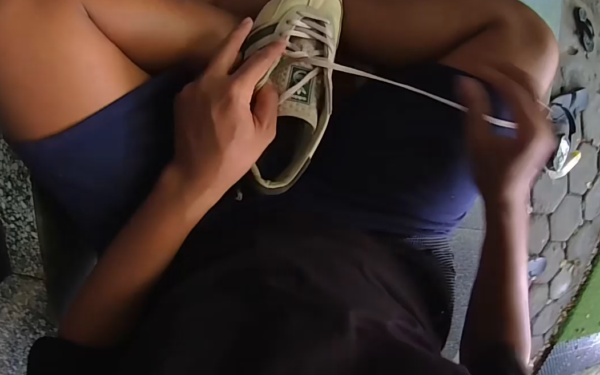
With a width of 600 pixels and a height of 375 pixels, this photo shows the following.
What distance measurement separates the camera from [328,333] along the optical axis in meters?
0.243

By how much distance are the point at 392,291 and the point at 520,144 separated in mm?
185

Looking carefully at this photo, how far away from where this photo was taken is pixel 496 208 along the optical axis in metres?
0.306

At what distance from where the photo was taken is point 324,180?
414 millimetres

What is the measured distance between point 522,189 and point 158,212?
347 mm

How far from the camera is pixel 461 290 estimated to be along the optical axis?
42.2 centimetres

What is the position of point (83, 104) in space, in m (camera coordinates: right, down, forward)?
(-0.189, -0.076, 0.259)

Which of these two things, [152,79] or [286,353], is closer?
[286,353]

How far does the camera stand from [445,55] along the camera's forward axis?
0.367m

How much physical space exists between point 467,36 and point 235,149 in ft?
0.952

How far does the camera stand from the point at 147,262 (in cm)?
29.8

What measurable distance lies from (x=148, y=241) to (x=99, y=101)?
0.136 meters

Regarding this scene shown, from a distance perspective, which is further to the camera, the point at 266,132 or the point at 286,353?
the point at 266,132

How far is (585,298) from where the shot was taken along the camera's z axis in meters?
1.189

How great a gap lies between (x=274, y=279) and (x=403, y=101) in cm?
30.7

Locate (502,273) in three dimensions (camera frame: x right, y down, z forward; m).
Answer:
(0.212, 0.087, 0.315)

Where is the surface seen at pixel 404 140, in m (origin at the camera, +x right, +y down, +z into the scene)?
(0.136, -0.062, 0.442)

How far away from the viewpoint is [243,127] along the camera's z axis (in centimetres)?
28.8

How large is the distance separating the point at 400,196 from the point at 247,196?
0.617 ft

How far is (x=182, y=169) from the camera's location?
0.296 meters
